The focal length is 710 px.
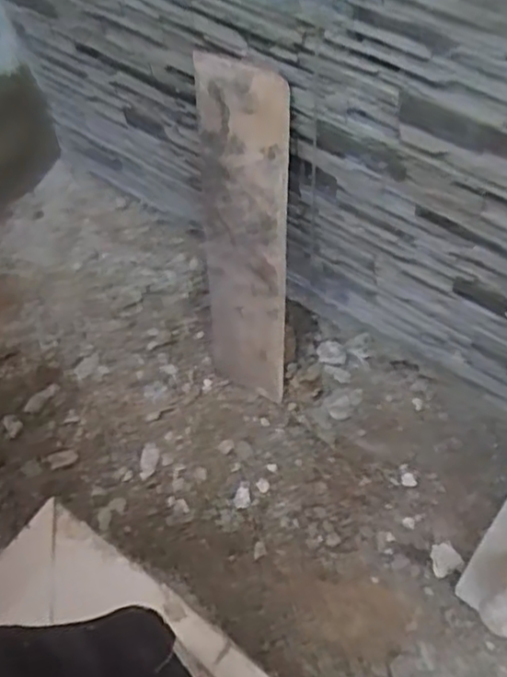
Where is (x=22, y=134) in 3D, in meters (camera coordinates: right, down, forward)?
(-0.289, -0.255, 0.887)

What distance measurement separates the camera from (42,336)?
2.781 ft

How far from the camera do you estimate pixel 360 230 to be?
2.188 ft

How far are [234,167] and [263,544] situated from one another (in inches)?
15.16

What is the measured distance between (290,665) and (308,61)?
0.543 metres

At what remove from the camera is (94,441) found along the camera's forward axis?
804mm

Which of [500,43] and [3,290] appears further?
[3,290]

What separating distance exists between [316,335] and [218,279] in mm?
142

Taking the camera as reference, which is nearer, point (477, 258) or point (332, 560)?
point (477, 258)

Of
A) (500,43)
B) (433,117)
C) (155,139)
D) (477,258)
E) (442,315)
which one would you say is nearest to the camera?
(500,43)

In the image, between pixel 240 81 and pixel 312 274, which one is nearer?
pixel 240 81

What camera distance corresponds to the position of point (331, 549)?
744mm

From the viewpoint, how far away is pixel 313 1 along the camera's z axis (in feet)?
1.662

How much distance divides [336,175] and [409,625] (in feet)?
1.431

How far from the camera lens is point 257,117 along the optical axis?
60.9 centimetres

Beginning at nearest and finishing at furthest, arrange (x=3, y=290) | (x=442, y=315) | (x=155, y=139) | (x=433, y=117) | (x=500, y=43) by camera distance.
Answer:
(x=500, y=43) < (x=433, y=117) < (x=442, y=315) < (x=155, y=139) < (x=3, y=290)

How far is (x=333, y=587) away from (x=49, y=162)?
2.088 ft

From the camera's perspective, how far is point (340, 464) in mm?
787

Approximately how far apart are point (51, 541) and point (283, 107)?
40.5 centimetres

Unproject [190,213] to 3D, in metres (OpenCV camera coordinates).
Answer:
(-0.076, -0.150, 0.855)

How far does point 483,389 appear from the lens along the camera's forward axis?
745mm

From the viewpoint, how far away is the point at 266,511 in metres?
0.762

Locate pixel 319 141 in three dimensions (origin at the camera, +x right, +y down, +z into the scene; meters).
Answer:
(0.058, -0.171, 0.614)
